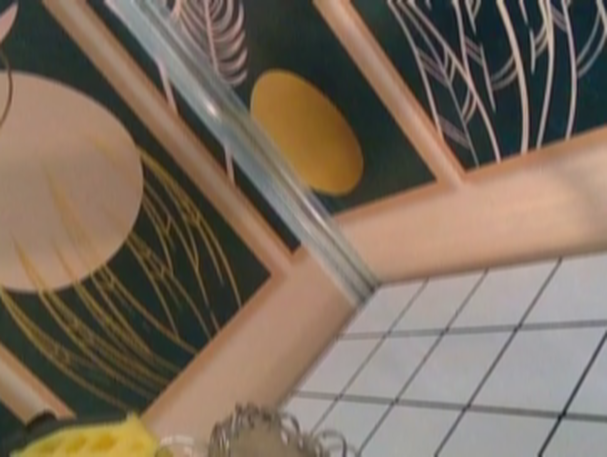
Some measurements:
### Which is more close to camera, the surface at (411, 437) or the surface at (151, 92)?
the surface at (411, 437)

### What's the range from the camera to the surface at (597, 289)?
approximately 58.9cm

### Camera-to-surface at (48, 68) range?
approximately 80.4cm

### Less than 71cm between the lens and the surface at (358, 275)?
no

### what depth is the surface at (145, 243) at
approximately 82.7cm

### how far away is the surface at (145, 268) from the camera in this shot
approximately 82.1cm

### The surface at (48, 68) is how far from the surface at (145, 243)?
approximately 23.2cm

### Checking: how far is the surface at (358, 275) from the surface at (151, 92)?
approximately 37.3cm

